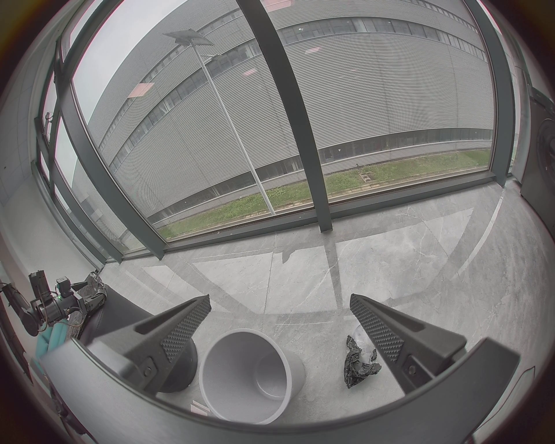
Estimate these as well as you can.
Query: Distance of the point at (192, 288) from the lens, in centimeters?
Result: 76.8cm
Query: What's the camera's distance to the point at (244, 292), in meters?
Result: 0.648m
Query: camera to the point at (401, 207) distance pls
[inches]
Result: 24.3in
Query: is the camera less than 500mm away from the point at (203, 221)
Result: no
